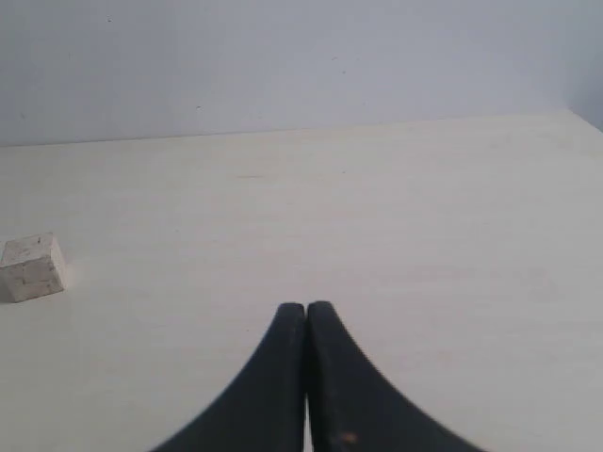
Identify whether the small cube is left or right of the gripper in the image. Left.
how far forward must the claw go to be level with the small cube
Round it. Approximately 10 inches.
